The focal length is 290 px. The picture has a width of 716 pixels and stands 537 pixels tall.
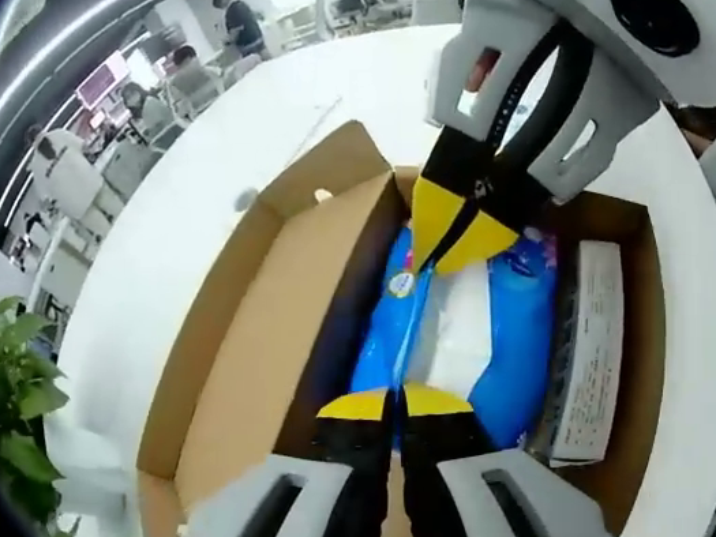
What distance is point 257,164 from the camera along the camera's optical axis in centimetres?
39.6

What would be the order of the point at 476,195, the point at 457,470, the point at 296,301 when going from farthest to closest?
1. the point at 296,301
2. the point at 476,195
3. the point at 457,470

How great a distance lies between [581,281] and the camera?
4.57 inches

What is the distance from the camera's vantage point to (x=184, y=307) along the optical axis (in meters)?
0.30

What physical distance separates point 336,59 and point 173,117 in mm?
2095

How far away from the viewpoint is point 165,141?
188.6 cm

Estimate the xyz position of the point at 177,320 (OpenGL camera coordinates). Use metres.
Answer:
(-0.216, -0.063, -0.293)

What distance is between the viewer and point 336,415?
3.29 inches

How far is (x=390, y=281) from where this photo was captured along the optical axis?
0.489 ft

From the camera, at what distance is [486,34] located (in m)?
0.06

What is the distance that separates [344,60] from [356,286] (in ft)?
2.07

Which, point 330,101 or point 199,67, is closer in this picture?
point 330,101

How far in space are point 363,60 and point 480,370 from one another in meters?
0.63

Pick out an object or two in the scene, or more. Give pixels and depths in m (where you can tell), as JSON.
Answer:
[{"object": "green plant", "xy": [7, 408]}, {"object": "long white printed carton", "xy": [580, 353], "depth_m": 0.101}, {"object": "open cardboard shoe box", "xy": [246, 353], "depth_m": 0.181}]

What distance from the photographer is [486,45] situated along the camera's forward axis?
6.6cm

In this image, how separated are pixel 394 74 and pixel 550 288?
46.2cm

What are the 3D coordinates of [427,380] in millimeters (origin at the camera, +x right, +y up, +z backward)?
(29, -49, -116)
